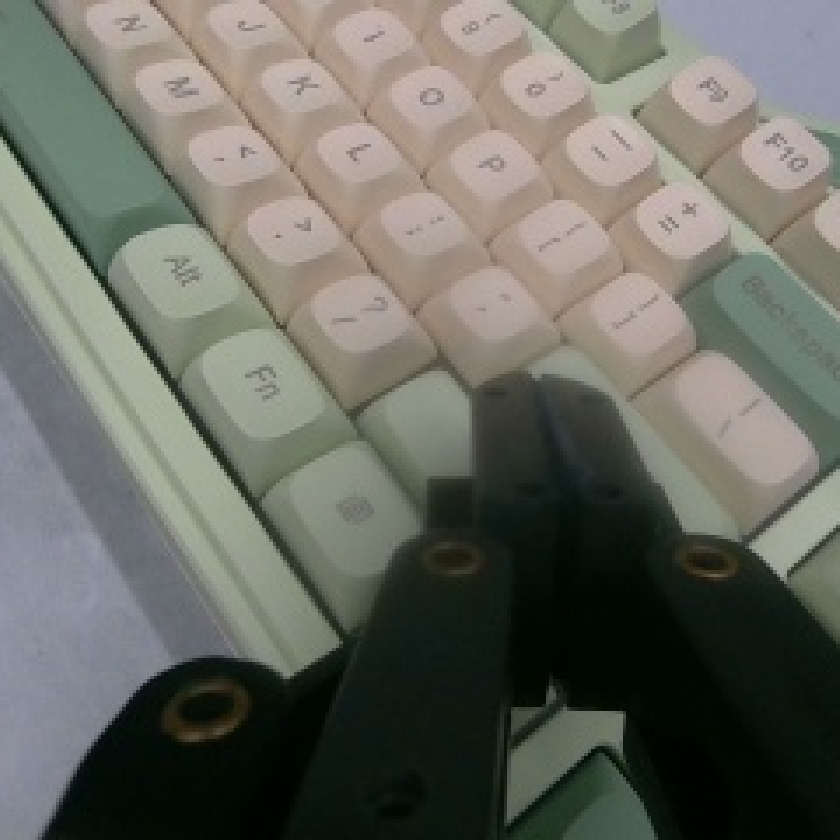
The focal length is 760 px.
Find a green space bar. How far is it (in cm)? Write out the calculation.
Pixel: (103, 183)
Opposite edges: (8, 140), (92, 84)
Span in pixels = √((92 − 8)² + (140 − 84)²) = 101 px
Real span ≈ 1.7 cm
Distance from the camera = focal length × real span / span in pixels = 760 × 1.7 / 101 = 12.8 cm
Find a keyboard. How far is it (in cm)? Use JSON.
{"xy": [330, 208], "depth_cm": 13.1}
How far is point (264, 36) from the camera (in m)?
0.14
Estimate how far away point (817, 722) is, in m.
0.05
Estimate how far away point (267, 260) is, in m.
0.12
